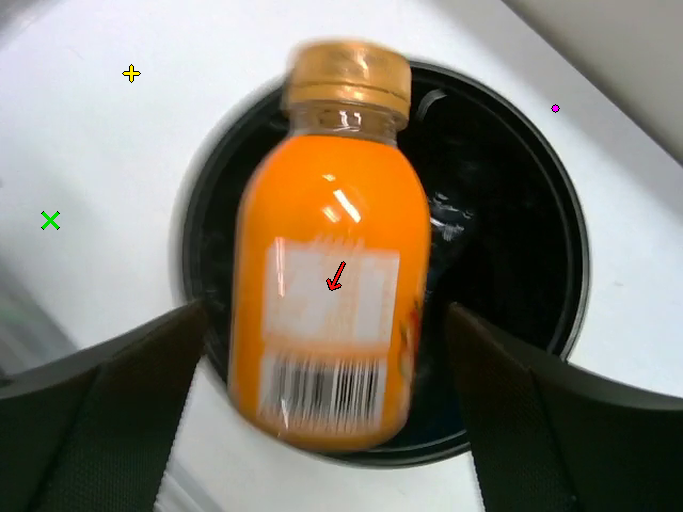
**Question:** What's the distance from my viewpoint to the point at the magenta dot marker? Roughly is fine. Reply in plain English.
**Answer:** From where the picture was taken, the point at the magenta dot marker is about 538 mm away.

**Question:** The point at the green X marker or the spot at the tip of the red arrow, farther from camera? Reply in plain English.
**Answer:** When the point at the green X marker and the spot at the tip of the red arrow are compared by camera distance, the farther is the point at the green X marker.

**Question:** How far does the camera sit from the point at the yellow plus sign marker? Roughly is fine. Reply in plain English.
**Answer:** The point at the yellow plus sign marker lies at roughly 532 mm from the camera.

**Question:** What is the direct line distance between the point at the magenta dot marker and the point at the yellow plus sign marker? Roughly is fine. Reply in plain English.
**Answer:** The Euclidean distance from the point at the magenta dot marker to the point at the yellow plus sign marker measures 549 mm.

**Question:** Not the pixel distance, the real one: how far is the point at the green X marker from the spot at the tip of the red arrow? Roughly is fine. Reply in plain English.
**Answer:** The Euclidean distance from the point at the green X marker to the spot at the tip of the red arrow measures 527 mm.

